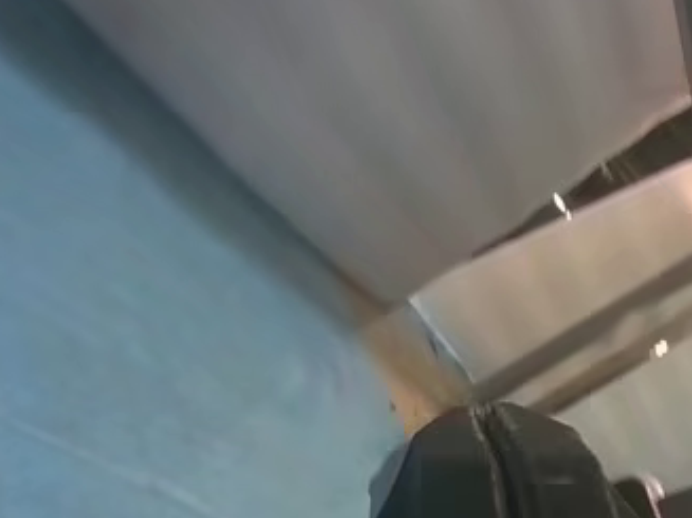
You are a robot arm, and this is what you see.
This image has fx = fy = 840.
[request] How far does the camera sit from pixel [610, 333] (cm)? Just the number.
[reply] 107.3
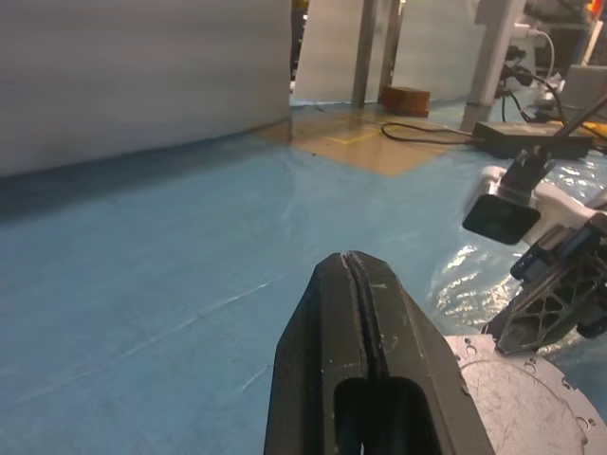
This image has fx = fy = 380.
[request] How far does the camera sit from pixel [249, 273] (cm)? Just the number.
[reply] 33.7
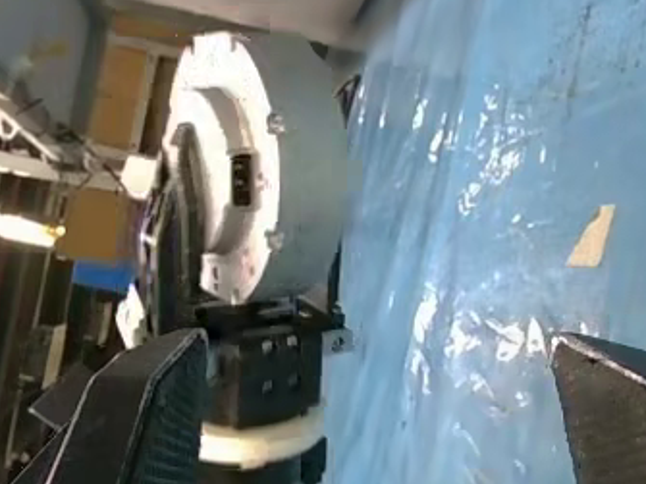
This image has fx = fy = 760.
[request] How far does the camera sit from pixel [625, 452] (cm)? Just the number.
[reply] 8.4
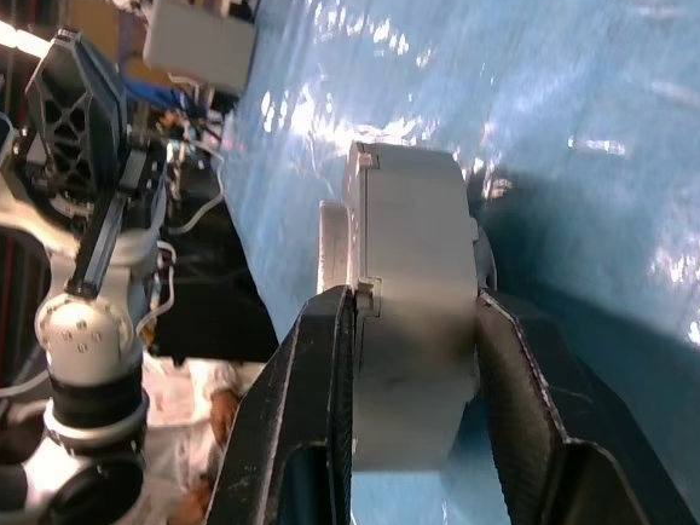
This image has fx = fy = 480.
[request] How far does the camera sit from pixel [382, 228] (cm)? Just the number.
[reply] 10.3
